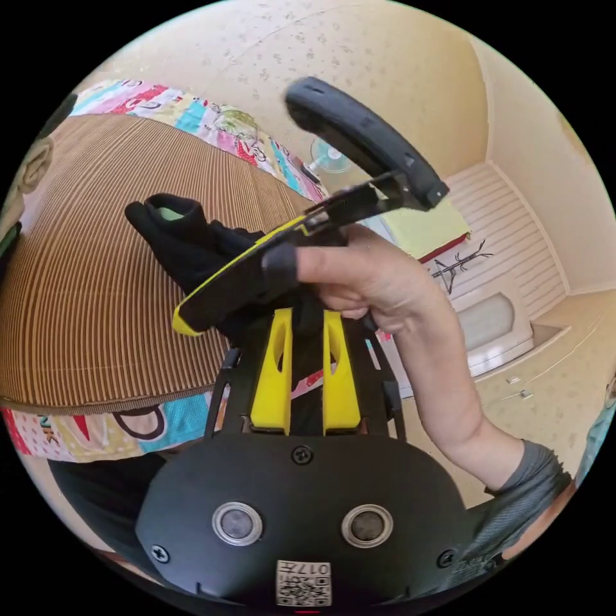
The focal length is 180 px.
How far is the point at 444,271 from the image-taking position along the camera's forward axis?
6.236 ft

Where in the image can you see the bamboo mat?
[96, 308]

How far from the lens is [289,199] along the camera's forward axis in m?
0.77

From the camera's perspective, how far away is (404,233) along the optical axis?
1.98 metres

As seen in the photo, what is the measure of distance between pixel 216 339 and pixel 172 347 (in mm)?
75

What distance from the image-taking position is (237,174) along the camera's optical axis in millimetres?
525

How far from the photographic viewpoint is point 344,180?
5.576 feet

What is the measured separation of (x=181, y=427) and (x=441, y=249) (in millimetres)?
2660

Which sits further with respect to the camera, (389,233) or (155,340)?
(389,233)

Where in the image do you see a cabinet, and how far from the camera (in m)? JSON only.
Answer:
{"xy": [423, 230], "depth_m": 1.861}

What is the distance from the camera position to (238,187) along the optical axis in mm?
495

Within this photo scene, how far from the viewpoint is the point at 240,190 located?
0.50 meters

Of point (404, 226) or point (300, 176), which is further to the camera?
point (404, 226)

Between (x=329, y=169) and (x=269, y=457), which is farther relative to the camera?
(x=329, y=169)

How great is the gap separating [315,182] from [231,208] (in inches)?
48.92

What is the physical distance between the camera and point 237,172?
1.729ft

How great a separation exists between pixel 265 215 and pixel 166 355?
52.7 centimetres

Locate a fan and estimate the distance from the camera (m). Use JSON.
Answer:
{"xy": [326, 153], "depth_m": 1.121}

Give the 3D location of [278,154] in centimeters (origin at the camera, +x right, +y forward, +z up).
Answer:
(-23.8, 100.7, 116.4)

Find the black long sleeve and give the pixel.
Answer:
(185, 235)

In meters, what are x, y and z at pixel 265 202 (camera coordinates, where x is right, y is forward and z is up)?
(-0.169, 0.587, 0.415)

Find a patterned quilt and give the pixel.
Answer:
(96,429)
